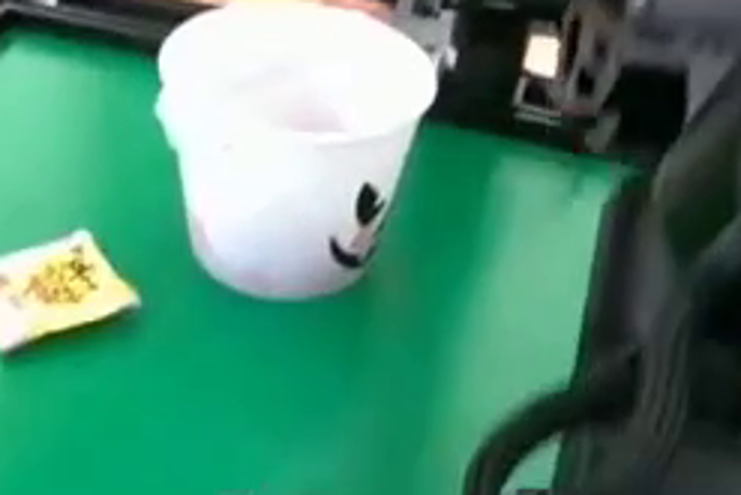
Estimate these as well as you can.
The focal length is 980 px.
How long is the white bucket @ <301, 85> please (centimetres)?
17.0 centimeters
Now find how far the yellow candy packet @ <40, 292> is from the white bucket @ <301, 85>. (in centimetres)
19.8 centimeters
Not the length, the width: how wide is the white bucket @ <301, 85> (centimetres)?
11.7 centimeters
